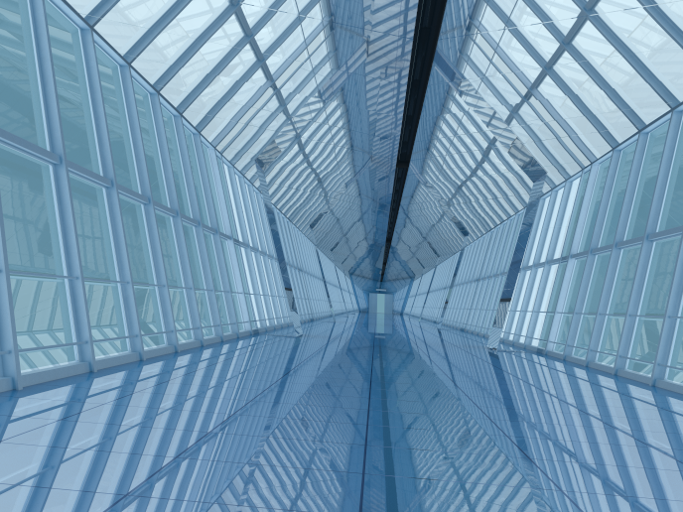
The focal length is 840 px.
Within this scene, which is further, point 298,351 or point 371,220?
point 371,220

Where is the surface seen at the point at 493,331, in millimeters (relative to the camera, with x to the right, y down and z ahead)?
(3838, 1777, 23068)

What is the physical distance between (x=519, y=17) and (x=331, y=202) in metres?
19.9

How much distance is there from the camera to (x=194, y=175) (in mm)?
32807

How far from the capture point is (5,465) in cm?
442

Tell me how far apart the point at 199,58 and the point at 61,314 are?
17085mm

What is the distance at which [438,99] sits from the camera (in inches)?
459

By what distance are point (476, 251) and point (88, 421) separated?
3574cm

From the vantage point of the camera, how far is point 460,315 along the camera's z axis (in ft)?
134

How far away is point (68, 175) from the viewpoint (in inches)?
377

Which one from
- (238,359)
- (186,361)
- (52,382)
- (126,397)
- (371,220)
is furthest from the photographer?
(371,220)

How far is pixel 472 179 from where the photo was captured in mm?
20914

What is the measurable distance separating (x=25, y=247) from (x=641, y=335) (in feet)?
66.6

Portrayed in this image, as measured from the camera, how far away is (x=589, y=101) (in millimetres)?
13429

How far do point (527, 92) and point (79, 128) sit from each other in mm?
22012

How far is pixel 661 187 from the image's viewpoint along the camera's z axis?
15.3 metres

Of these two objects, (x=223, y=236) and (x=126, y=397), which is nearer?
(x=126, y=397)

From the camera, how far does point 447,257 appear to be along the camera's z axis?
197 ft

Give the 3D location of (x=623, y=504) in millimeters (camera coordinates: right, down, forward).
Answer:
(1351, 1137, 4665)

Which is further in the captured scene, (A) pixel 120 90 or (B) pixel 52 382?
(A) pixel 120 90

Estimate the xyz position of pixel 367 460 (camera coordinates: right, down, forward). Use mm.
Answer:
(136, 1114, 5328)

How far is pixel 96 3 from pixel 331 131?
595cm

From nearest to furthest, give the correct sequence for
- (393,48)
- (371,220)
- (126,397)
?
(126,397) < (393,48) < (371,220)
